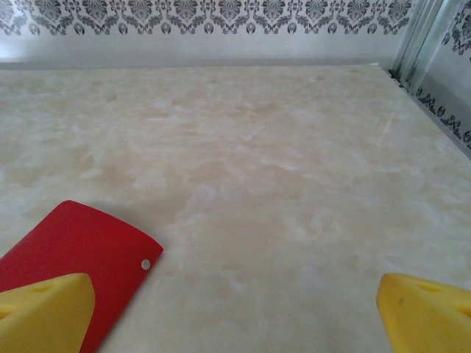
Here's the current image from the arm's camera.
1. Is the gripper more to the left than the red cover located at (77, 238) is?
no
2. how far forward must the claw go to be level with the red cover
Measure in millimeters. Leave out the unit.
82
